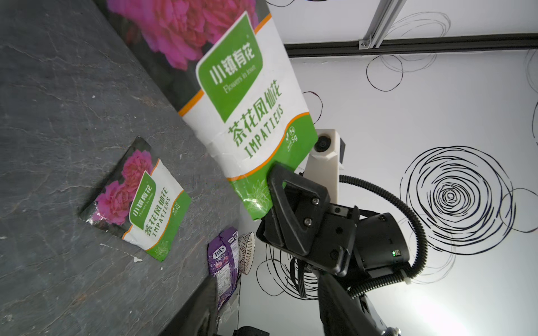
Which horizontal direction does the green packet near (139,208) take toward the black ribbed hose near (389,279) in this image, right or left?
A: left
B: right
B
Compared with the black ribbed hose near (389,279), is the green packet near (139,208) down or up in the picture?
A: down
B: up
B
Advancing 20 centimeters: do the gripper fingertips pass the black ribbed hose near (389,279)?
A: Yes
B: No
A
